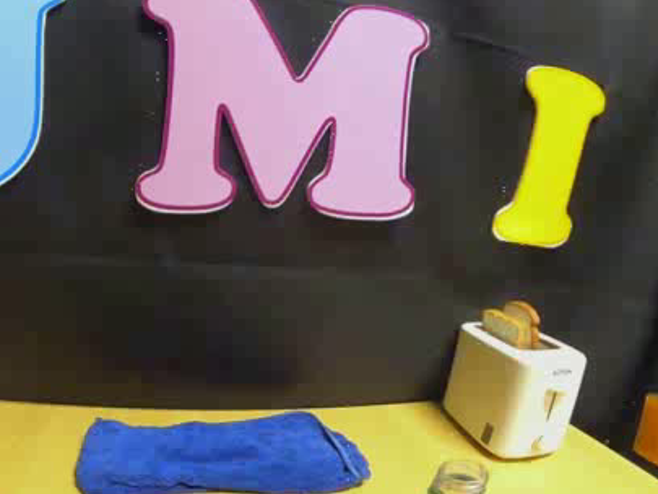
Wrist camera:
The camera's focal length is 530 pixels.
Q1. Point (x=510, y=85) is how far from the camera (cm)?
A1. 68.3 cm

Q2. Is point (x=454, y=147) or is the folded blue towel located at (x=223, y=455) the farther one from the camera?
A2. point (x=454, y=147)

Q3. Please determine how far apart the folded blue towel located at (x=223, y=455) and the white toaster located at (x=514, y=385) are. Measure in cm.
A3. 37.9 cm

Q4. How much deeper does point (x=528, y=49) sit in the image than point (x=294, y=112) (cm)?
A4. 8.9 cm

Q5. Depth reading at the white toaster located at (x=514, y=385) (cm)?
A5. 62.6 cm

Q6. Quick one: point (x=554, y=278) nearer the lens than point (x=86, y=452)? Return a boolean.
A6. false

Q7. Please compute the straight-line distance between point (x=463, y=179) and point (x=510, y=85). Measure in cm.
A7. 17.3 cm

